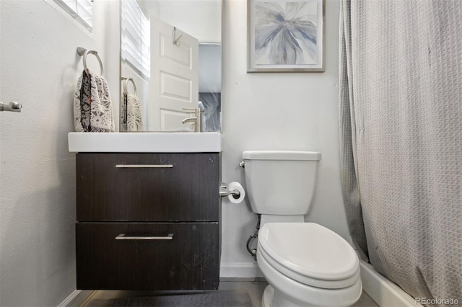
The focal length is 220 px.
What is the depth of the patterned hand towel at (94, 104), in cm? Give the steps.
Edges: (84, 69), (84, 132)
Physical size ≈ 27.6 cm
Apparent size = 132 - 69 = 63 px
Distance = focal length · physical size / apparent size = 220 · 27.6 / 63 = 96.4 cm
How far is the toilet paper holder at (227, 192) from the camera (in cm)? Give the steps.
Edges: (219, 192), (239, 192)
Physical size ≈ 10.5 cm
Apparent size = 239 - 219 = 20 px
Distance = focal length · physical size / apparent size = 220 · 10.5 / 20 = 115.5 cm
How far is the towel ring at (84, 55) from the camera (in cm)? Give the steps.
Edges: (77, 47), (103, 75)
Physical size ≈ 18.1 cm
Apparent size = √((103 - 77)² + (75 - 47)²) = 38 px
Distance = focal length · physical size / apparent size = 220 · 18.1 / 38 = 104.8 cm
